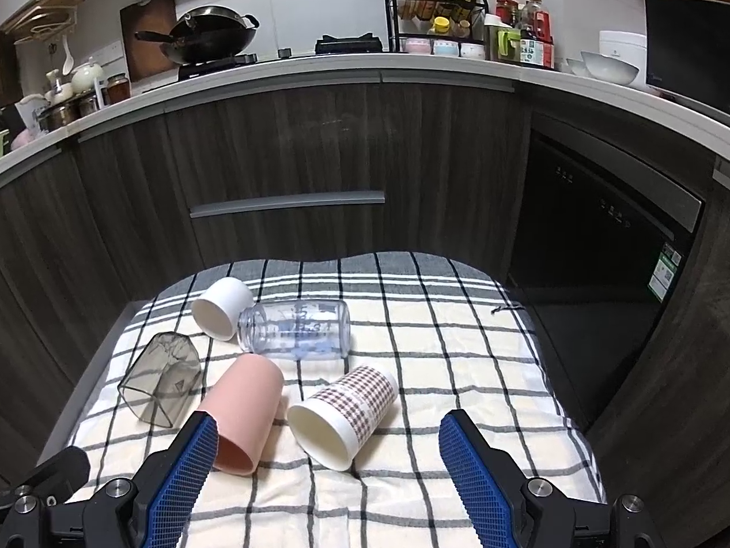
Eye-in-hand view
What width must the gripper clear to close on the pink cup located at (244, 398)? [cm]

6.8 cm

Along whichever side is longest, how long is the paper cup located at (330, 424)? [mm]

101 mm

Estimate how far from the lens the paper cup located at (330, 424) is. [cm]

27.6 cm

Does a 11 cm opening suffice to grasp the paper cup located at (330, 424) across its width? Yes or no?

yes

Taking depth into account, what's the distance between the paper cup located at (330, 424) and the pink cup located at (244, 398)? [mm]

87 mm

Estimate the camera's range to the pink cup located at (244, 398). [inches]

12.3 in

